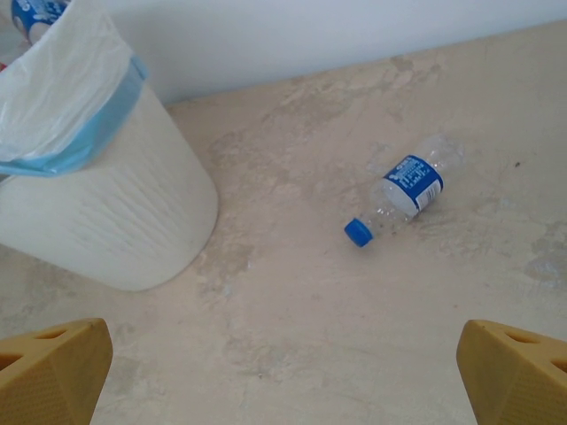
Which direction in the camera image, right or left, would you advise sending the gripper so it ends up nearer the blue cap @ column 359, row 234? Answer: Right
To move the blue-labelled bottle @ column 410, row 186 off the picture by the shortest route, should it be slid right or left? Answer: Right
